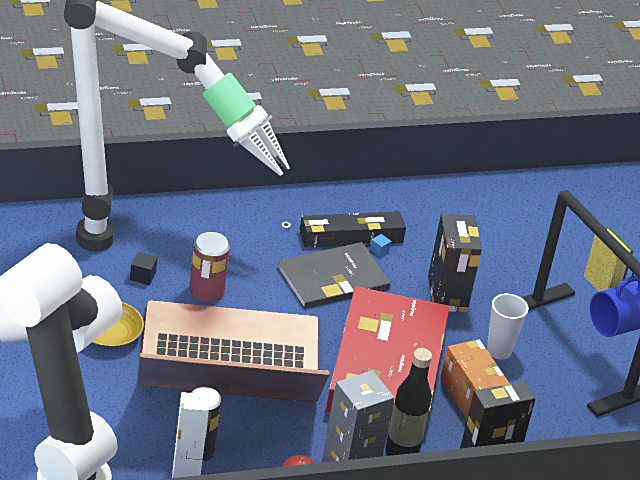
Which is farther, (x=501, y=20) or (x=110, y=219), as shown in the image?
(x=501, y=20)

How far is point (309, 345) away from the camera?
3.755 metres

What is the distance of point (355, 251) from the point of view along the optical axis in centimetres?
396.2

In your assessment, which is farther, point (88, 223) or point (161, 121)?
point (161, 121)

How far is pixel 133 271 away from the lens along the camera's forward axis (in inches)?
150.81

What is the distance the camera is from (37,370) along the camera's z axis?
10.745 ft

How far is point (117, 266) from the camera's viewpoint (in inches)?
152.41

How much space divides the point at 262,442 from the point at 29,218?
2.306 ft

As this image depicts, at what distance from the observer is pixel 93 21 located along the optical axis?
11.679 feet

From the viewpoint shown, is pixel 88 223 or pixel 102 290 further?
pixel 88 223

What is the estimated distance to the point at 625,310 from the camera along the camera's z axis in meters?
3.655

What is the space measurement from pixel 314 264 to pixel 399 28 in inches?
81.48

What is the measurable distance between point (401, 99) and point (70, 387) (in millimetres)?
2488

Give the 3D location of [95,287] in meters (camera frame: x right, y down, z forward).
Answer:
(-0.373, 0.079, 3.449)

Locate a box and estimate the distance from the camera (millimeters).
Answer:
(190, 434), 3381 millimeters

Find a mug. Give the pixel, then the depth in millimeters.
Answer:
(617, 308), 3648 millimeters

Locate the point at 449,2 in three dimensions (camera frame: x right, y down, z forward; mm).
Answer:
(374, -687, 6004)

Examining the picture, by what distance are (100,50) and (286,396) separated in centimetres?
219.3

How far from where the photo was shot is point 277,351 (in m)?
3.732
